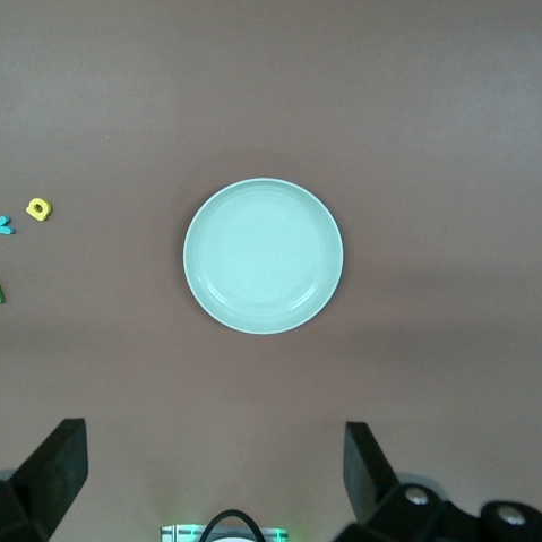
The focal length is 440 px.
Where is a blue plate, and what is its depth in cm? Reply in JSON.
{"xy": [264, 248], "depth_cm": 56.2}
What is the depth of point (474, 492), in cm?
65.0
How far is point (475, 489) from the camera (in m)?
0.65
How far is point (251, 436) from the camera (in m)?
0.63
